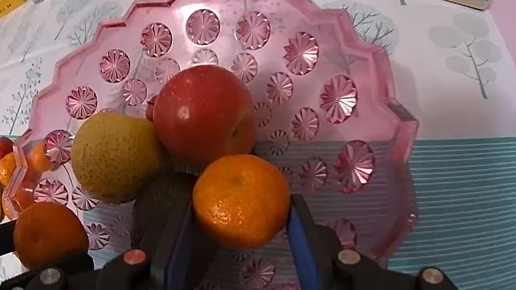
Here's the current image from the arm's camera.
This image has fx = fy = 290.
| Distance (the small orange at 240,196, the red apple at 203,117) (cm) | 6.8 |
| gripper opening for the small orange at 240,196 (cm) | 3.7 |
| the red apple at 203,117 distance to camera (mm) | 160 |
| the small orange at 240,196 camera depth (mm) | 103 |
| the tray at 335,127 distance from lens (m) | 0.166 |
